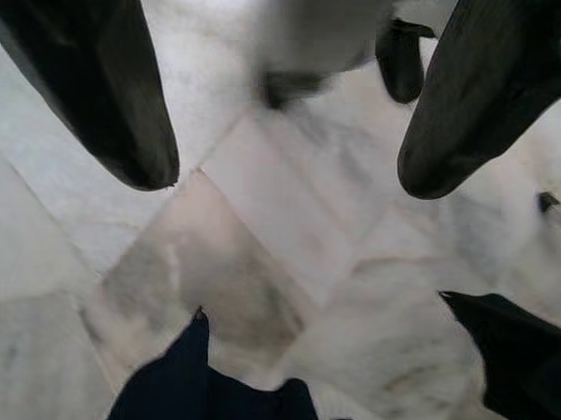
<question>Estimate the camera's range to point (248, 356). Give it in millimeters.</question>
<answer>Roughly 649 millimeters.</answer>
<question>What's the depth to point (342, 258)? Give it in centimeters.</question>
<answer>Estimated at 65.8 centimeters.</answer>
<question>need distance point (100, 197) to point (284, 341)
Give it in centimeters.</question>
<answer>It's about 37.9 centimeters.</answer>
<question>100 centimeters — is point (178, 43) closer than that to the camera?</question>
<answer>Yep.</answer>
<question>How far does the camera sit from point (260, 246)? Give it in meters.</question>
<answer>Looks like 0.637 meters.</answer>
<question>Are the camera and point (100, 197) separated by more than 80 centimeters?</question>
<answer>Nope.</answer>
